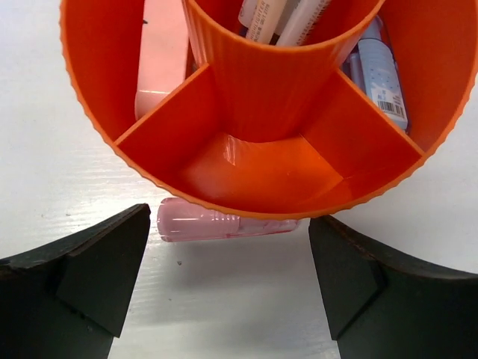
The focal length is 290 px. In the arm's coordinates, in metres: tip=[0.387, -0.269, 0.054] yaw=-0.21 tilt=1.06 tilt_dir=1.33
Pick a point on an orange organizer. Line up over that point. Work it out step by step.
Orange organizer: at (267, 134)
Spot straight below the gripper: (227, 215)
Gap right in the picture ≈ 0.021 m
Gap up in the picture ≈ 0.041 m
Picture right, in the arm's axes = (cos(yaw), sin(yaw)) = (cos(-0.21), sin(-0.21)) = (0.978, -0.208)
Picture up, in the arm's axes = (-sin(yaw), cos(yaw)) = (0.208, 0.978)
Move = gap right * picture right + gap up * picture up = 0.021 * (0.978, -0.208) + 0.041 * (0.208, 0.978) = (0.029, 0.036) m
New position = tip + move = (0.387, -0.269) + (0.029, 0.036) = (0.416, -0.233) m
Length of the move = sqrt(0.029^2 + 0.036^2) = 0.046 m
Lined up before the move (within 0.02 m)? 0.046 >= 0.02, so no
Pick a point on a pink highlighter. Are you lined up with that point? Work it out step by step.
Pink highlighter: at (184, 221)
Spot straight below the gripper: (227, 215)
Gap right in the picture ≈ -0.025 m
Gap up in the picture ≈ -0.002 m
Picture right, in the arm's axes = (cos(yaw), sin(yaw)) = (cos(-0.21), sin(-0.21)) = (0.978, -0.208)
Picture up, in the arm's axes = (-sin(yaw), cos(yaw)) = (0.208, 0.978)
Move = gap right * picture right + gap up * picture up = -0.025 * (0.978, -0.208) + (-0.002) * (0.208, 0.978) = (-0.025, 0.003) m
New position = tip + move = (0.387, -0.269) + (-0.025, 0.003) = (0.362, -0.266) m
Length of the move = sqrt((-0.025)^2 + 0.003^2) = 0.025 m
Lined up (within 0.02 m)? 0.025 >= 0.02, so no
